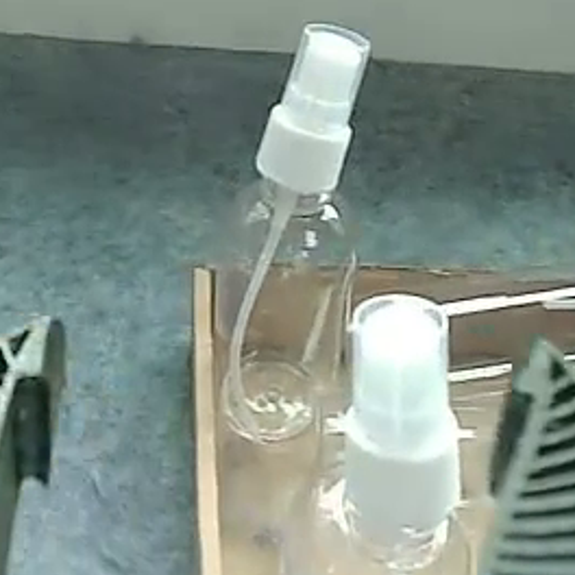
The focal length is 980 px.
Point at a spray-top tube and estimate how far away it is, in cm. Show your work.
Pixel: (306, 142)
Edges: (290, 188), (343, 29)
Span in pixels = √((343 − 290)² + (188 − 29)²) = 168 px
Real span ≈ 4.4 cm
Depth = focal length × real span ÷ span in pixels = 980 × 4.4 ÷ 168 = 25.7 cm
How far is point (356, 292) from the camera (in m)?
0.338
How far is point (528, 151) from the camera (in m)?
0.451
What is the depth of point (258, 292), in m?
0.289
